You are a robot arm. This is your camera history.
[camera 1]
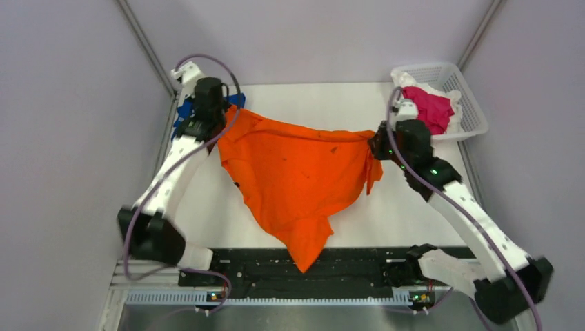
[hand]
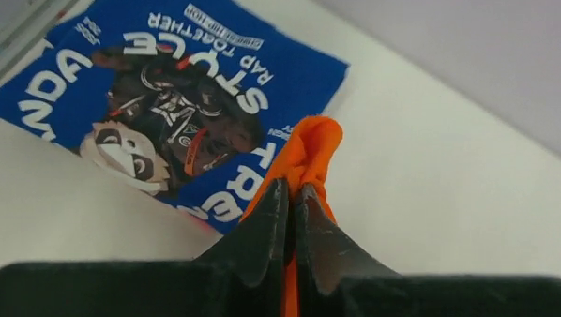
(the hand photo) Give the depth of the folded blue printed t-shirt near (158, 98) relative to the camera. 38.6 cm.
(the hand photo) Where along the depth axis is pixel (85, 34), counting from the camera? 38.8 cm.
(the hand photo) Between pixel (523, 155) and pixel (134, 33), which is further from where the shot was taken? Pixel (523, 155).
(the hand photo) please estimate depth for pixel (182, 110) 39.0 cm.
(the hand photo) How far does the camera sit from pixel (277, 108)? 41.6 cm.
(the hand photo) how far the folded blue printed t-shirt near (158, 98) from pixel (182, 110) 2.5 cm.
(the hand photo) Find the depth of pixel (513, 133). 55.0 cm.
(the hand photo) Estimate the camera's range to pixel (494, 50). 46.3 cm.
